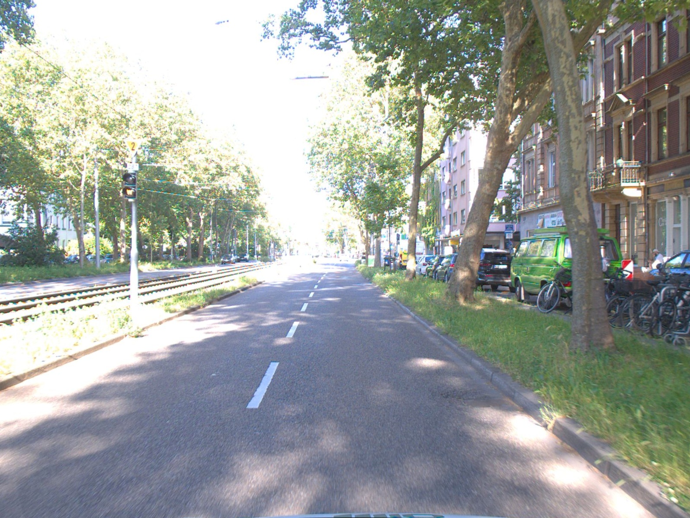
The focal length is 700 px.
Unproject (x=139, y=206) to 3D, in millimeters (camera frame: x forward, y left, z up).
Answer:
(78390, 23034, 5542)

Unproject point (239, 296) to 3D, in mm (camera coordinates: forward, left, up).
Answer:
(24068, 3640, -1226)

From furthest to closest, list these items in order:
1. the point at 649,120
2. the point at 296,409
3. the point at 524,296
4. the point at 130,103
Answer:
1. the point at 130,103
2. the point at 649,120
3. the point at 524,296
4. the point at 296,409

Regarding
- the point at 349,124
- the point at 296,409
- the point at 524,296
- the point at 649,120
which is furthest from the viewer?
the point at 349,124

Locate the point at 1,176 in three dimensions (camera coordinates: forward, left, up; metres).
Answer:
(44.58, 21.86, 5.01)

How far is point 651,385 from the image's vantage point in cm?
671

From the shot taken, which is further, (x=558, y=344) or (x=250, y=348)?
(x=250, y=348)

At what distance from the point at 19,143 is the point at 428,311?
41358mm

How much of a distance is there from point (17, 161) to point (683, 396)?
161 ft

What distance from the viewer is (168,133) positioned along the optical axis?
198 feet

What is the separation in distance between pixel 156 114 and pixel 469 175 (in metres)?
30.0

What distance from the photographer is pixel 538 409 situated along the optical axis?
6.90m

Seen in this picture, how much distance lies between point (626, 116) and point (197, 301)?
874 inches

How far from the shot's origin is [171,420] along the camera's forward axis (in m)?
6.37

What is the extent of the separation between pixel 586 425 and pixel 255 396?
3488 millimetres

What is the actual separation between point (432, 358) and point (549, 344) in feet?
5.90

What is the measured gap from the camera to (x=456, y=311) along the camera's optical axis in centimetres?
1515

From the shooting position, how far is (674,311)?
485 inches

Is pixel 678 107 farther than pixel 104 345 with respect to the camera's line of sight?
Yes

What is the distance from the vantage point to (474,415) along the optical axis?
687 centimetres

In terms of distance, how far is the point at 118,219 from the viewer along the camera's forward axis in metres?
73.9

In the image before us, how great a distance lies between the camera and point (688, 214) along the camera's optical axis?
88.5ft
